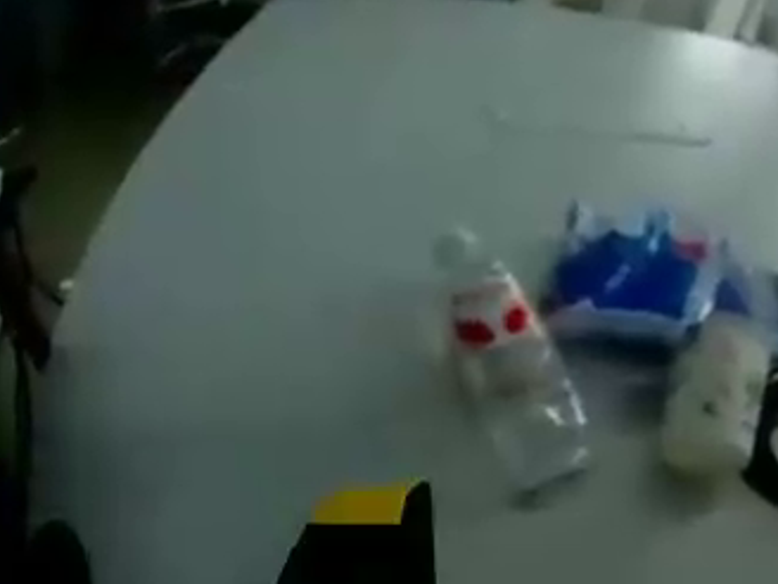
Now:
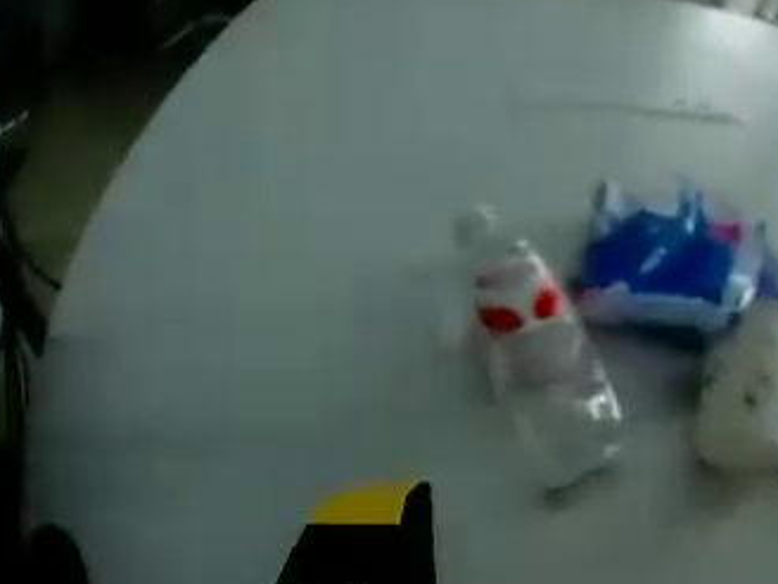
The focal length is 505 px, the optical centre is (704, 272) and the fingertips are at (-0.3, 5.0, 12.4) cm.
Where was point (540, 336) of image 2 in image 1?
[511, 349]
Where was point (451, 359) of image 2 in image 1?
[430, 370]
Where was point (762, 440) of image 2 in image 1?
[722, 445]
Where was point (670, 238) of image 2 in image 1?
[634, 257]
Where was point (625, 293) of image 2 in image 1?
[590, 309]
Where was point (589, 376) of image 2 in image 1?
[557, 386]
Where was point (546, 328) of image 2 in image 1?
[517, 342]
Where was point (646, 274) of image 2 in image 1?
[611, 291]
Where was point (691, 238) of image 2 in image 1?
[655, 257]
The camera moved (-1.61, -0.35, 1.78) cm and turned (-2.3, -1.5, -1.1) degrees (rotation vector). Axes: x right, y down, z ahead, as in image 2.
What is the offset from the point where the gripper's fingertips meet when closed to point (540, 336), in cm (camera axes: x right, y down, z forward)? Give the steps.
Match in image 1: (511, 349)
Lens distortion: too large to triangulate
Depth ≈ 24.0 cm
Right of the camera ≈ -8.1 cm
Down from the camera ≈ 3.2 cm
Offset = (right, down, depth) − fingertips = (-8.1, 3.2, 24.0) − (-0.3, 5.0, 12.4) = (-7.8, -1.8, 11.6) cm
If I closed now, would that point be between the fingertips? no
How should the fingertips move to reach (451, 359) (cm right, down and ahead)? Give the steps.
Match in image 1: (430, 370)
Lens distortion: too large to triangulate
Depth ≈ 26.5 cm
Right of the camera ≈ -14.8 cm
Down from the camera ≈ 5.1 cm
Offset = (right, down, depth) − fingertips = (-14.8, 5.1, 26.5) − (-0.3, 5.0, 12.4) = (-14.5, 0.1, 14.1) cm
If I closed now, would that point be between the fingertips? no
